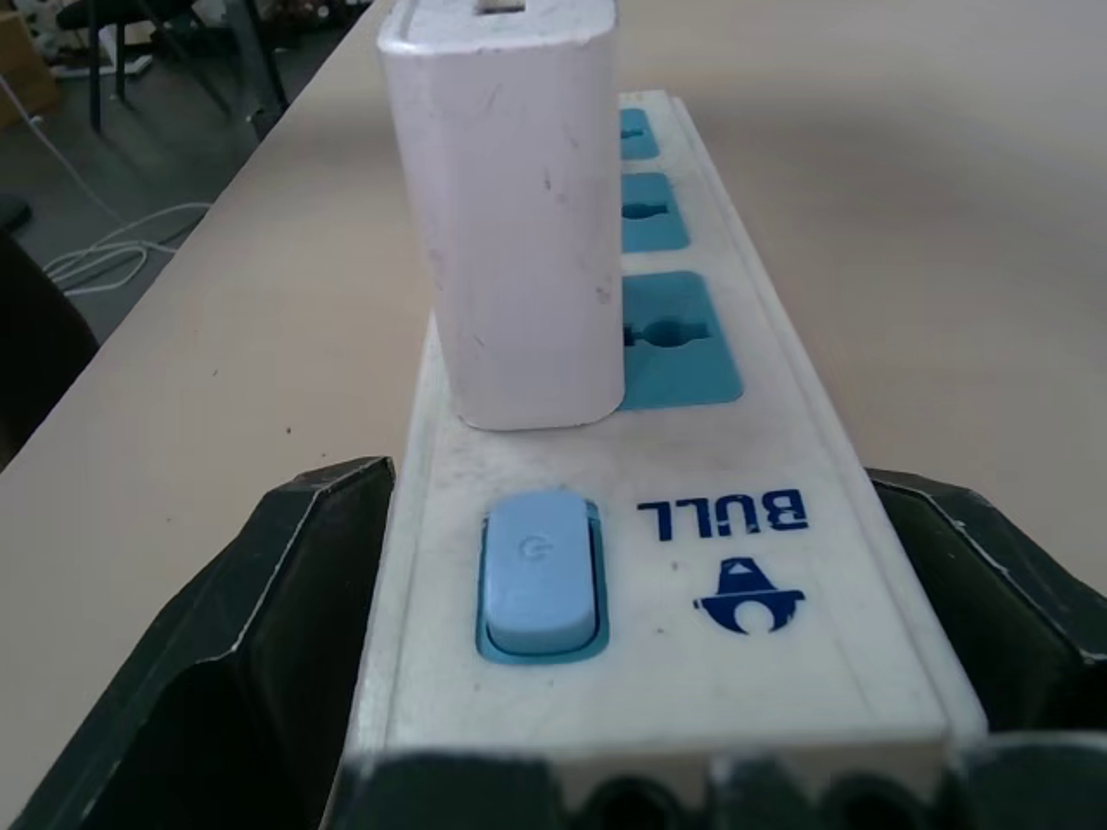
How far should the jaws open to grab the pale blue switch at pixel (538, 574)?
1.1 centimetres
